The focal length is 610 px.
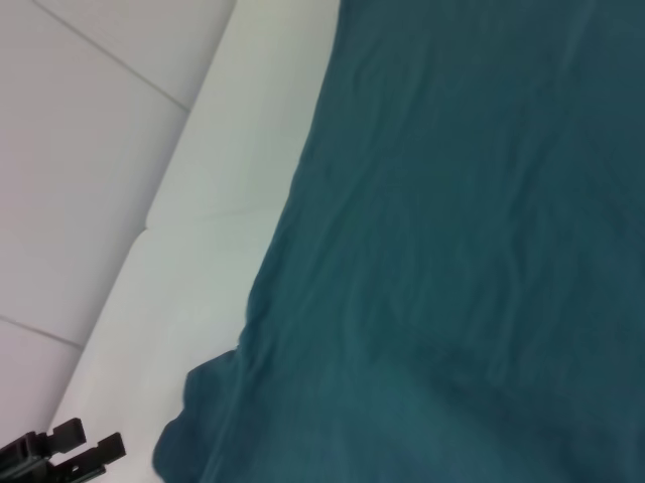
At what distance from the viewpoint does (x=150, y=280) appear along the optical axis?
0.750 metres

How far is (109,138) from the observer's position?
2.798ft

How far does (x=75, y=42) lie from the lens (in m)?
0.822

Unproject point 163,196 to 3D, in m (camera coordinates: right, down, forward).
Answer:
(-0.228, -0.065, 0.846)

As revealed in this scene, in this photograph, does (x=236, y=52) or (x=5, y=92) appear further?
(x=236, y=52)

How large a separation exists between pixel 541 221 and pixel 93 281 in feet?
2.121

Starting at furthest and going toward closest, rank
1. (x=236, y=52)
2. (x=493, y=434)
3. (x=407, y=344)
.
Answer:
(x=236, y=52)
(x=407, y=344)
(x=493, y=434)

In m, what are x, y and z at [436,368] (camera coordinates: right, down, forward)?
(0.068, 0.079, 0.387)

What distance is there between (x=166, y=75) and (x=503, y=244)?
2.214 ft

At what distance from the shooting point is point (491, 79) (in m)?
0.475

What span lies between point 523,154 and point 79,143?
62.4 cm

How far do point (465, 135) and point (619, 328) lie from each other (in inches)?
7.93

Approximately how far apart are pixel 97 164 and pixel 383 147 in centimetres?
47.8

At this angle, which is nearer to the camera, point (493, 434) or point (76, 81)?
point (493, 434)

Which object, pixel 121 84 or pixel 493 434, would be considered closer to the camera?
pixel 493 434

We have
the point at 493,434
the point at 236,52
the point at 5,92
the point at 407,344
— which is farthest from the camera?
the point at 236,52

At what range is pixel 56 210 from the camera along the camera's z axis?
2.647ft

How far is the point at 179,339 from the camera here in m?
0.634

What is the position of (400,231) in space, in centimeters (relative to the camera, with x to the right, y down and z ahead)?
(5.5, -0.9, 46.9)

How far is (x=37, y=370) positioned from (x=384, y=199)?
55.5 centimetres

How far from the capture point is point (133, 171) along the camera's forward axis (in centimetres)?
87.5

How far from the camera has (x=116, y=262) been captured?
85.5 cm

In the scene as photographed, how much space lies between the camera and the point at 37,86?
79.1 centimetres
